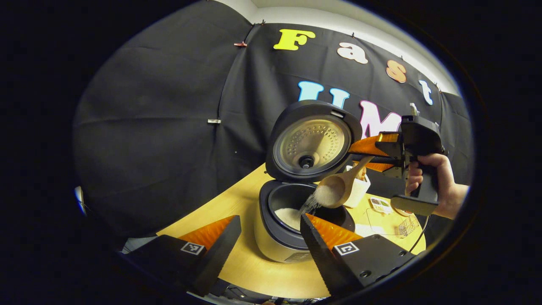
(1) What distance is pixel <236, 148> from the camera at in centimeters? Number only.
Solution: 95.9
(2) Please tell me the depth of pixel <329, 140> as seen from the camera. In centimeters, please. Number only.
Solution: 31.2
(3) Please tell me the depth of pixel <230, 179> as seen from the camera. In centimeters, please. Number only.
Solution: 101.0
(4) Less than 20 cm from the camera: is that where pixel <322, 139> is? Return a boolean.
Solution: False
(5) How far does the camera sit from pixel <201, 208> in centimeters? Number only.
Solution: 37.2
